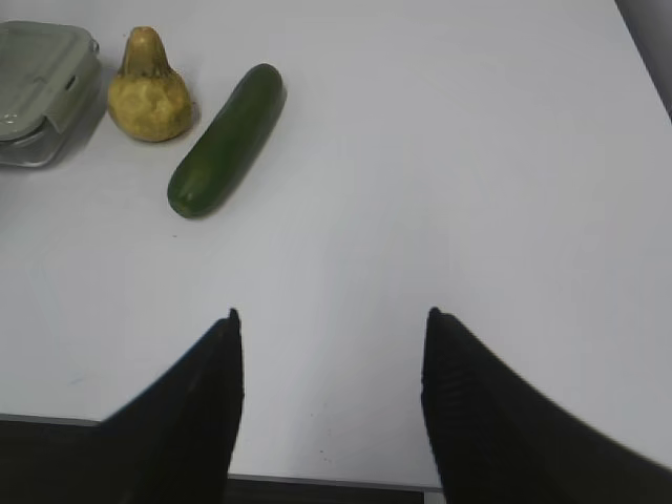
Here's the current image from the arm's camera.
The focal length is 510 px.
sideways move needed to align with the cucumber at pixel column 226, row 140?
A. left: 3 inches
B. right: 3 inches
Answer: A
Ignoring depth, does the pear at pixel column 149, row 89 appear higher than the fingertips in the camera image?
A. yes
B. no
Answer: A
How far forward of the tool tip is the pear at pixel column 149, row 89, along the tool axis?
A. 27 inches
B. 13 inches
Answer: B
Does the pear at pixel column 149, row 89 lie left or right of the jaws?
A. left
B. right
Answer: A
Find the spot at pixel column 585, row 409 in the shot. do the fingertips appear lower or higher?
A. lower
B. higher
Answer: B
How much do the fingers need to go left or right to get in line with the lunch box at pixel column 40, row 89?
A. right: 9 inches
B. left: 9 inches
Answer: B
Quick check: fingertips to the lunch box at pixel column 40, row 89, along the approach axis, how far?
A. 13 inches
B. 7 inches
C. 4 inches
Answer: A
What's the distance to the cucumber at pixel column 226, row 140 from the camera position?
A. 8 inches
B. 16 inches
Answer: B
